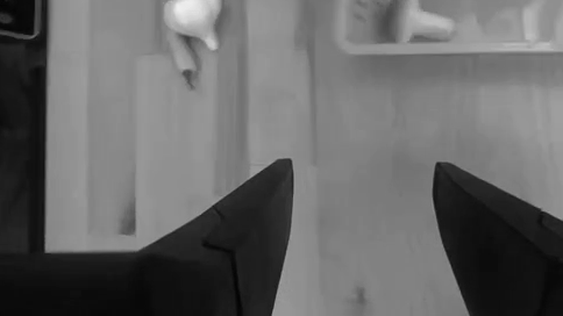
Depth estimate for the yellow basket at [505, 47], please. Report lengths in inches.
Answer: 5.9 in
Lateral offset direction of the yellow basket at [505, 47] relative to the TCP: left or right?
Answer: right
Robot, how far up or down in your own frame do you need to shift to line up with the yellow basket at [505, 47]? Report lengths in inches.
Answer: 1.1 in up
